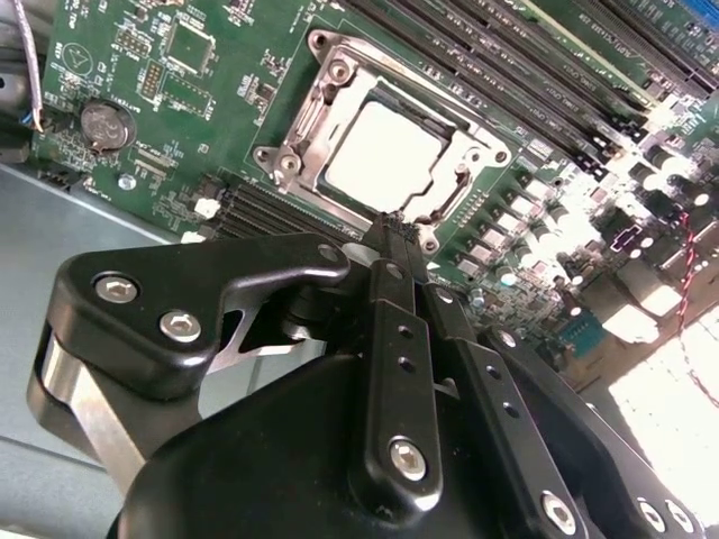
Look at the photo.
(1) Say whether the surface at column 448, row 417 is located less than 20 centimeters from the camera that shot this. Format: JSON
Solution: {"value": true}
(2) Please estimate how far the surface at column 23, row 307 lies from the surface at column 448, row 417. Measure in centimeters. A rough figure will do. Format: JSON
Solution: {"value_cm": 29}
(3) How far is the surface at column 572, row 295 away from the surface at column 171, row 19? Measure in centimeters. A rough figure will do. Format: JSON
Solution: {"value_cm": 24}
(4) What's the camera's distance to the surface at column 171, row 19? Measure in centimeters. A rough figure will do. Format: JSON
Solution: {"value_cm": 18}
(5) How far into the scene is the surface at column 158, row 427, counting from the camera? Measure in centimeters. A rough figure will do. Format: JSON
Solution: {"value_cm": 7}
(6) Where along the depth axis is the surface at column 487, row 208, counting from the camera? Measure in centimeters. A rough figure will do. Format: JSON
Solution: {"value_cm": 22}
(7) Estimate the real-world distance between the surface at column 158, row 427 and the surface at column 487, row 208. Measure in centimeters. A rough figure will do. Format: JSON
Solution: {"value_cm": 19}
